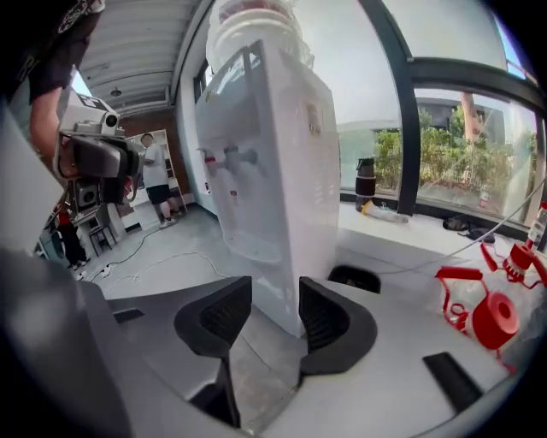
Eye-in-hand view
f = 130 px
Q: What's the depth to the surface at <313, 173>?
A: 0.233 m
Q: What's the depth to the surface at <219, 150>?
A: 0.261 m
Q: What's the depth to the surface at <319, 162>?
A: 0.244 m
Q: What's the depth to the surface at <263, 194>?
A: 0.236 m
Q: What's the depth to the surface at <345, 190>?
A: 0.728 m
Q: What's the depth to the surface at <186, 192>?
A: 2.729 m
